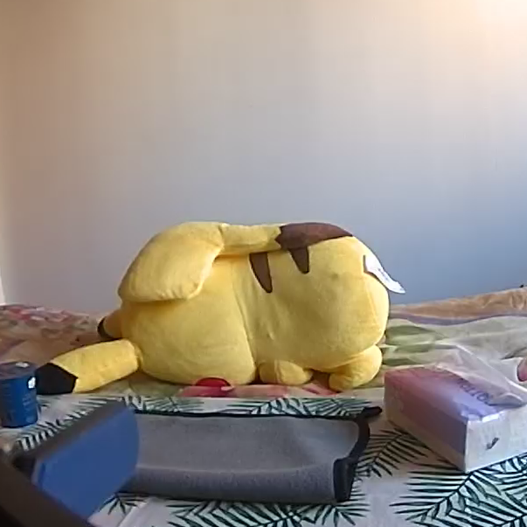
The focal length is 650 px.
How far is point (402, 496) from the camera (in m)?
0.522
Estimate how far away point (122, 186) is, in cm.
192.1
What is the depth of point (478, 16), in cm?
173.1
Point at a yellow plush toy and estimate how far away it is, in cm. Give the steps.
Pixel: (237, 305)
Endpoints: (218, 222), (220, 378)
Span in the image = √((220 − 218)² + (378 − 222)²) = 156 px
Physical span ≈ 21.4 cm
Distance = focal length × physical span ÷ span in the image = 650 × 21.4 ÷ 156 = 89.2 cm
